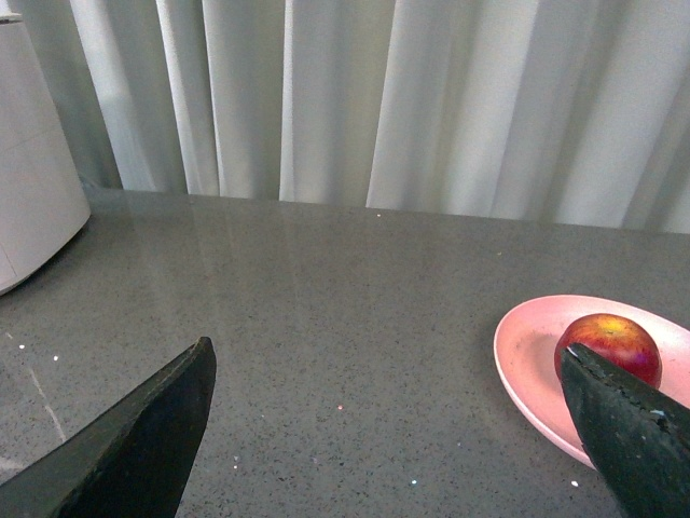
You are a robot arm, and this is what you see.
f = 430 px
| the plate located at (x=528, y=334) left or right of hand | Right |
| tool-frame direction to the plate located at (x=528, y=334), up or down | Down |
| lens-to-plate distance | 18 inches |
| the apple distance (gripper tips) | 13 inches |
